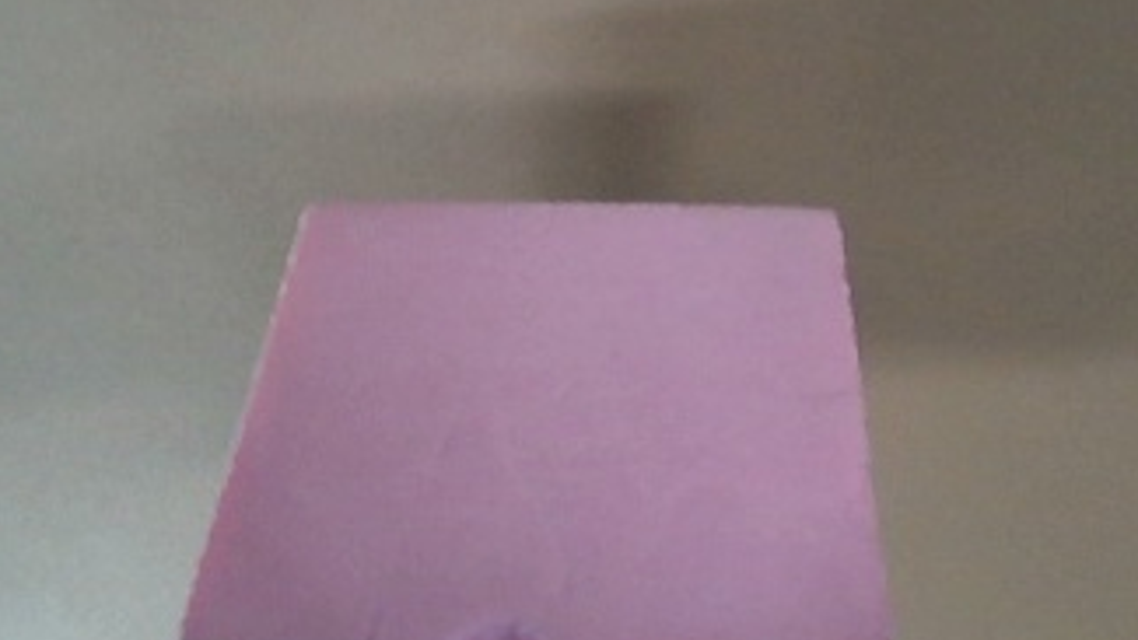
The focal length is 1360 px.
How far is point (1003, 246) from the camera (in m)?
0.217
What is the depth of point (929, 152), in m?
0.207
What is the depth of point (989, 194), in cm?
21.1
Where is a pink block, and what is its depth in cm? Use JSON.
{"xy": [537, 634], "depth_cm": 11.3}
